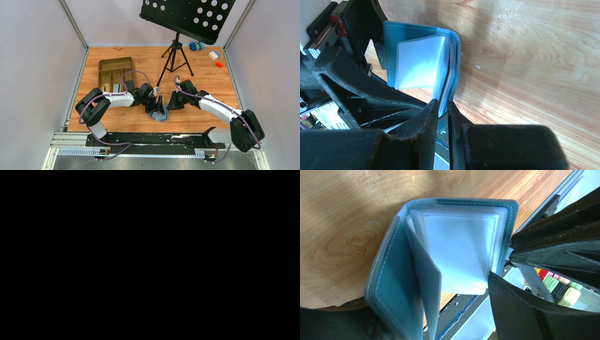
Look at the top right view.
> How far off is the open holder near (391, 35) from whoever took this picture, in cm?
Around 16.6 centimeters.
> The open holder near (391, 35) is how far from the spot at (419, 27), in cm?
Around 3.2 centimeters.
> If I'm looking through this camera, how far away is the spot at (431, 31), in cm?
Around 16.0 centimeters.
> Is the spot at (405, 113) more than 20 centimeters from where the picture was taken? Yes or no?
No.
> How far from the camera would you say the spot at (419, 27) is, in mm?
Around 160 millimeters.
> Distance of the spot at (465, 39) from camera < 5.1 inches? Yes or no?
No.
